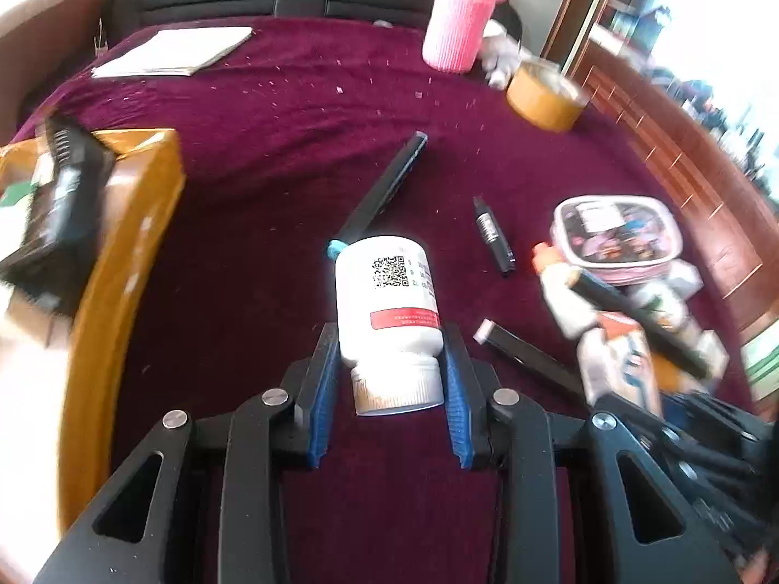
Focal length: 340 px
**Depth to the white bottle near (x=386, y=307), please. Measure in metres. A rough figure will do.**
0.10 meters

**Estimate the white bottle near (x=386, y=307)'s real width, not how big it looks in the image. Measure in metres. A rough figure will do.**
0.03 meters

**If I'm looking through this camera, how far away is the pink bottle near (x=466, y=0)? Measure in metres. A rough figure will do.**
0.33 meters

